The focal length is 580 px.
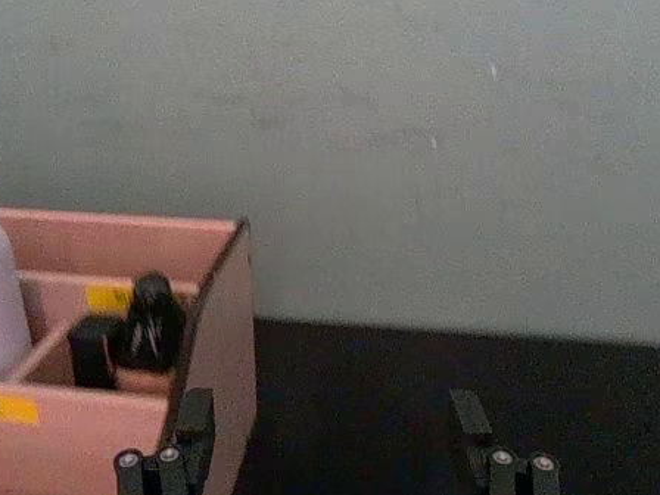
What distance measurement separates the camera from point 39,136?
445 mm

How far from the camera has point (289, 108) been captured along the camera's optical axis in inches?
16.46

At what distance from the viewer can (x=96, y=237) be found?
0.334 meters

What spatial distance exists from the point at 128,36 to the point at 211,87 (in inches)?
2.73

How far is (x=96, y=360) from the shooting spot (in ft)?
0.828

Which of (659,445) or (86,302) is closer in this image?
(86,302)

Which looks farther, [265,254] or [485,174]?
[265,254]

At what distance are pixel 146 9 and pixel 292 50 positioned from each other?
10.7 cm

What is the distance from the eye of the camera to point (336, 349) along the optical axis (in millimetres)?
450

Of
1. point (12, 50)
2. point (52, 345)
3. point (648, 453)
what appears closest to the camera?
point (52, 345)

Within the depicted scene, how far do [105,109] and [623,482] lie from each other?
0.427m

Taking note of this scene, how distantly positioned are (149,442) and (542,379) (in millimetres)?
292

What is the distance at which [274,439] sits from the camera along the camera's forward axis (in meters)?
0.366

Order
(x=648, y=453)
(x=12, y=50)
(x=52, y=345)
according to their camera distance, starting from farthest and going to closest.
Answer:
1. (x=12, y=50)
2. (x=648, y=453)
3. (x=52, y=345)

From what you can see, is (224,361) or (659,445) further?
(659,445)

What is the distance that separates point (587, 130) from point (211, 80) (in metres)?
0.268

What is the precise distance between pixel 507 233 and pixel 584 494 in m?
0.184

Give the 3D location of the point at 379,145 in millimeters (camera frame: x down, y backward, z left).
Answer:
(-75, -424, -36)

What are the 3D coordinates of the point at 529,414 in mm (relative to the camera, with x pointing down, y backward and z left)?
(110, -393, -132)

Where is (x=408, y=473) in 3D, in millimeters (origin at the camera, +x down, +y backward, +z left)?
(132, -345, -46)

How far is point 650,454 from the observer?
369 mm

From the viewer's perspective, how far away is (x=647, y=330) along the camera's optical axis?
0.469 m

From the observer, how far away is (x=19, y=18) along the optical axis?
1.332ft
